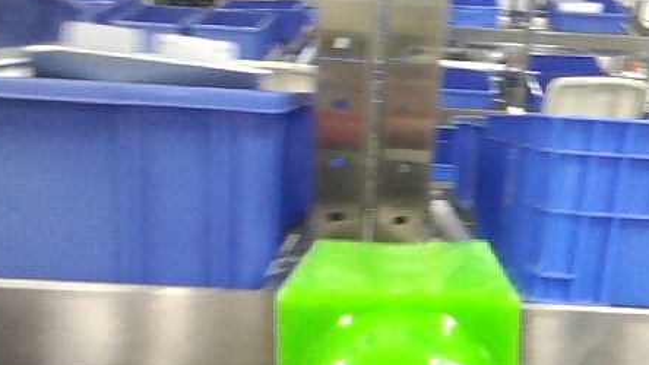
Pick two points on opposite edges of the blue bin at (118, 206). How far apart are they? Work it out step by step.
Physical span ≈ 14.6 cm
Edge pixels: (115, 280), (124, 85)
Apparent span = sqrt((124 - 115)^2 + (280 - 85)^2) = 195 px
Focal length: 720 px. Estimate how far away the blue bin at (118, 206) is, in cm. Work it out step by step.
Distance from the camera = focal length * physical span / apparent span = 720 * 14.6 / 195 = 53.9 cm
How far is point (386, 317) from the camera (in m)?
0.094
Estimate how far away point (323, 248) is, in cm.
11.6
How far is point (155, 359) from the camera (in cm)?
56.0
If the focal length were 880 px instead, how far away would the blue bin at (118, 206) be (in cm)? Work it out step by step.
Distance from the camera = focal length * physical span / apparent span = 880 * 14.6 / 195 = 65.9 cm
